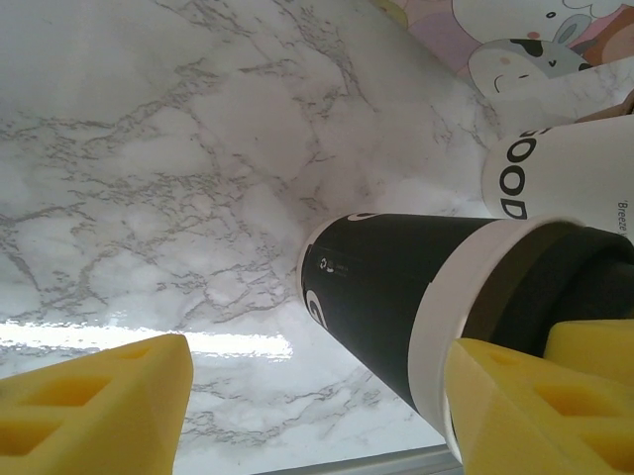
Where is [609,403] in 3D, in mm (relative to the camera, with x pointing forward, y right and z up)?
(63, 48, -27)

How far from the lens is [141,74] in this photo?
0.486 ft

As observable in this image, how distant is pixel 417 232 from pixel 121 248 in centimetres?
11.7

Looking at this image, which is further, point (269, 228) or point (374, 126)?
point (374, 126)

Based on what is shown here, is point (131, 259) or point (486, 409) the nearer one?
point (486, 409)

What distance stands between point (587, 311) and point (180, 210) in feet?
0.484

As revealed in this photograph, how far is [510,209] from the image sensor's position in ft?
0.844

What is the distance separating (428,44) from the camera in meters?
0.203

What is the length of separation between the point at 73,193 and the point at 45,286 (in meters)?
0.037

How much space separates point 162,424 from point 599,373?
92 mm

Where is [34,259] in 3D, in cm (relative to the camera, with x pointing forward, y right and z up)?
(14.0, -10.3, -0.9)

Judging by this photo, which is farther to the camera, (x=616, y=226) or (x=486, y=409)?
(x=616, y=226)

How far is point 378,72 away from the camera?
0.680 ft

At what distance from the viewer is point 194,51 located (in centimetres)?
15.7

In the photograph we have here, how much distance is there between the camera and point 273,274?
0.637 feet

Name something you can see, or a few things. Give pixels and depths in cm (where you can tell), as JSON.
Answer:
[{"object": "cream lettered cup", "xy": [555, 178], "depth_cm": 22.5}, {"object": "black band", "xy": [396, 297]}]

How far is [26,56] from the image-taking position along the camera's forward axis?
0.425 ft

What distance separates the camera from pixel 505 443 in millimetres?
66
